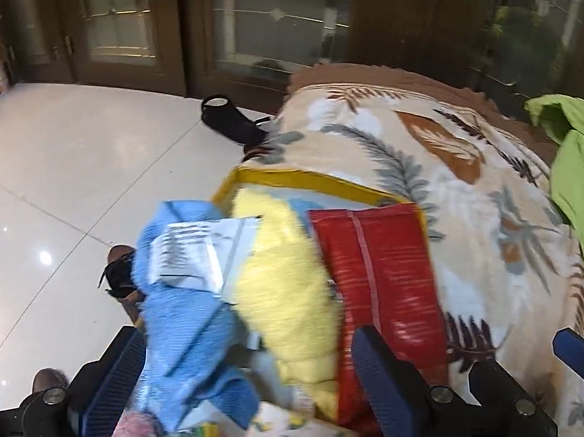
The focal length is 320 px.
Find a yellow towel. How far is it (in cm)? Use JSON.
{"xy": [284, 298], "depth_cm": 16.9}
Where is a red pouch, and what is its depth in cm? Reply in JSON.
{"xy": [374, 251], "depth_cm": 19.3}
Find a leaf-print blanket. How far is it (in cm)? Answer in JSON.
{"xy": [513, 277], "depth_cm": 26.6}
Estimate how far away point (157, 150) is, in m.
1.07
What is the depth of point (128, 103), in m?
1.31
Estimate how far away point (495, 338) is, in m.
0.23
